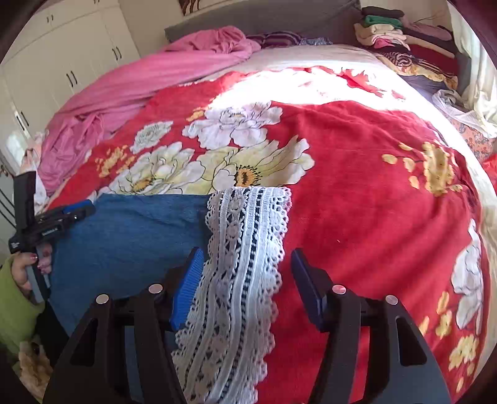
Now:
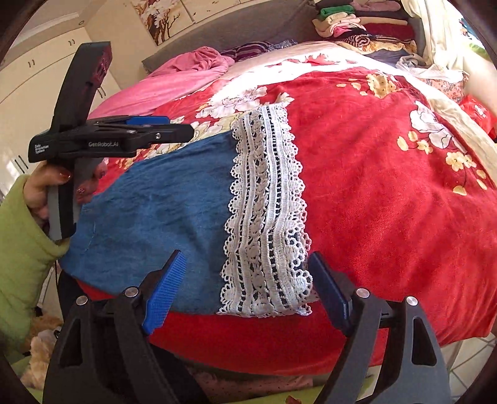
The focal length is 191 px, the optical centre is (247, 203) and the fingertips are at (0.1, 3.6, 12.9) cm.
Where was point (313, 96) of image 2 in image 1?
[344, 167]
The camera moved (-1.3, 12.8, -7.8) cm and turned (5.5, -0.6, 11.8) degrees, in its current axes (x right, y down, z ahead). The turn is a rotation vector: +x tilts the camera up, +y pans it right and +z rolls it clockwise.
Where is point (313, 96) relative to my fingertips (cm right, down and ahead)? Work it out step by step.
In image 1: (344, 167)
Lens distortion: too large to triangulate
Estimated depth: about 24.4 cm
Right of the camera: about 10.1 cm
Down from the camera: about -16.3 cm
From the fingertips = (right, down, depth) - fingertips = (10.1, -16.3, 24.4) - (0.1, 3.6, 12.9) = (10.0, -19.9, 11.5) cm
Between the fingers? no
